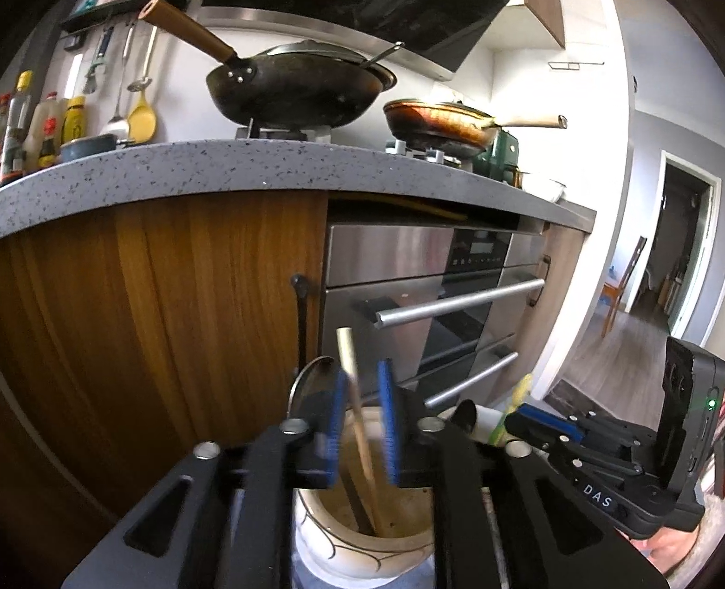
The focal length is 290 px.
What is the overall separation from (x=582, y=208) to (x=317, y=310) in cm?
106.3

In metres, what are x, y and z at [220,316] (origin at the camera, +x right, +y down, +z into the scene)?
(-0.149, 0.022, 0.274)

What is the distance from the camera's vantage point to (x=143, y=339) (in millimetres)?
232

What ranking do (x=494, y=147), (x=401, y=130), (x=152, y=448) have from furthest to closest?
(x=494, y=147) → (x=401, y=130) → (x=152, y=448)

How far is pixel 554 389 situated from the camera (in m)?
1.138

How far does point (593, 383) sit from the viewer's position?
1.180 metres

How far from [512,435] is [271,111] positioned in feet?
1.770

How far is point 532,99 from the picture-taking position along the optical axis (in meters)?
0.857

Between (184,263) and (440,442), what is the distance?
261 millimetres

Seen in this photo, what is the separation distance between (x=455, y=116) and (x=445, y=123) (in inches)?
1.18

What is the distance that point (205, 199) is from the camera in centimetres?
21.9

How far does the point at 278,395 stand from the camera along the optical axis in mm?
364

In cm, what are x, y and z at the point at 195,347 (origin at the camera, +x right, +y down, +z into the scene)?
(-18.3, 5.7, 27.1)

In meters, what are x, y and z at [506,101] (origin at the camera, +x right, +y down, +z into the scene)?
(0.657, -0.891, 0.975)

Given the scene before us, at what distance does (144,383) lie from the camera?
24.7cm

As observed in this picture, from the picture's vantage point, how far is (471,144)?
0.603 m

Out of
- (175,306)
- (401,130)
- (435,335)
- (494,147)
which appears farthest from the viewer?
(494,147)

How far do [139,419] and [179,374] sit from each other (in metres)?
0.101

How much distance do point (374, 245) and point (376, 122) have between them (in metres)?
0.729

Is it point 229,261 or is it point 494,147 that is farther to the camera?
point 494,147

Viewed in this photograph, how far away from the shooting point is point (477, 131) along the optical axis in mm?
562

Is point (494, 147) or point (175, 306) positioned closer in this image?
point (175, 306)

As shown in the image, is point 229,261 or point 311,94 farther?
point 311,94
